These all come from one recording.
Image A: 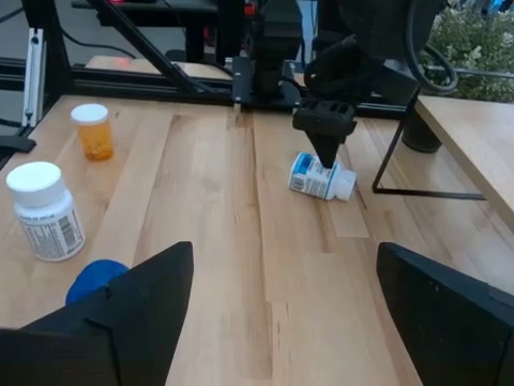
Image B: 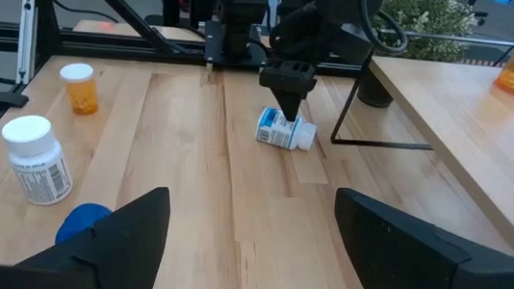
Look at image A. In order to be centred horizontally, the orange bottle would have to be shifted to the right.
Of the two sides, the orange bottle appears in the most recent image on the left.
